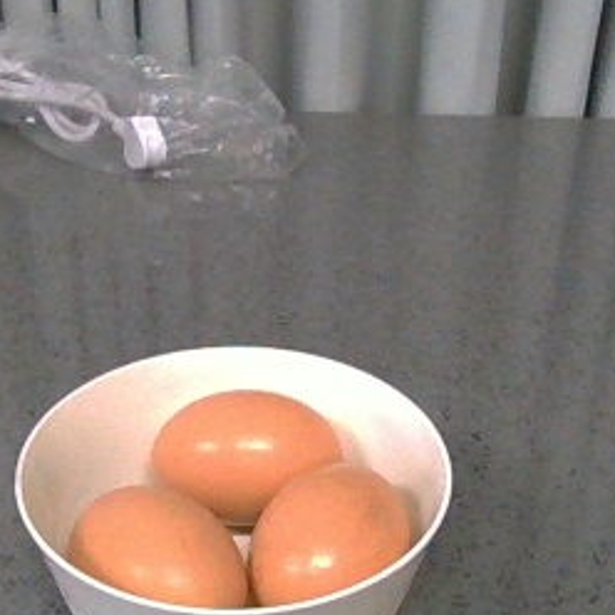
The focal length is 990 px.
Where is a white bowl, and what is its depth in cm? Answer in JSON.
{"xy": [85, 450], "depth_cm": 29.7}
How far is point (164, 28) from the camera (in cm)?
69.6
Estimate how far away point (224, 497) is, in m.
0.294
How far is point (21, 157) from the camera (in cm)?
63.3
